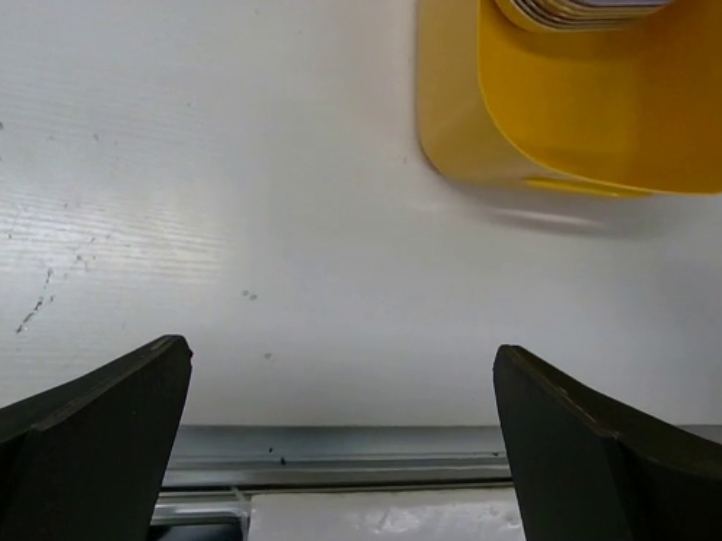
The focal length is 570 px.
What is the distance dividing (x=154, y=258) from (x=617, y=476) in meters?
0.317

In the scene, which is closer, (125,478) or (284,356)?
(125,478)

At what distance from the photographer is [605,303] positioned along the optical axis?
1.440ft

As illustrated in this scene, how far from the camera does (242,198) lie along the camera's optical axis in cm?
36.5

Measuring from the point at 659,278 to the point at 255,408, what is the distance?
0.332 m

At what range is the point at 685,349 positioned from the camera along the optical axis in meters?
0.459

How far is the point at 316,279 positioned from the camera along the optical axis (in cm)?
37.5

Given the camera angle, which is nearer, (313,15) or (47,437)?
(47,437)

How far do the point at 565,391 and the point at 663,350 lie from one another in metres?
0.405

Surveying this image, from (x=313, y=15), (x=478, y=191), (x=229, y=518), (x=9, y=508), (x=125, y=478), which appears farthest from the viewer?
(x=478, y=191)

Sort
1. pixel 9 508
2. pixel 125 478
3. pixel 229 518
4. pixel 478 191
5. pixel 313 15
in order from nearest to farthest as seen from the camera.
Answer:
pixel 9 508, pixel 125 478, pixel 229 518, pixel 313 15, pixel 478 191

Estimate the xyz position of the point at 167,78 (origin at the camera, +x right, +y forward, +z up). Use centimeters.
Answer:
(-12.0, 35.6, 11.9)

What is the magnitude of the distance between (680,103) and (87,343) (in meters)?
0.431

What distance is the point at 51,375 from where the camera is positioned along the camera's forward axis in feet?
1.077

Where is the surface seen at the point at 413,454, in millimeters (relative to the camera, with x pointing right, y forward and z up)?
(37, 396, -130)

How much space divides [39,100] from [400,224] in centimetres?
23.4

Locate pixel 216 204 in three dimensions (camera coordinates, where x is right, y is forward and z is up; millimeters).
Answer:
(-91, 360, 41)

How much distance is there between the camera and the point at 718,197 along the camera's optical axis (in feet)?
1.564

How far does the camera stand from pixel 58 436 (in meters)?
0.087

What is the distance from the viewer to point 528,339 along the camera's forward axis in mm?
418

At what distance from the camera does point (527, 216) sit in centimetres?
42.3

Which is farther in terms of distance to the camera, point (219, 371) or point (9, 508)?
point (219, 371)

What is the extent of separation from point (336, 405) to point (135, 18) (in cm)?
27.5
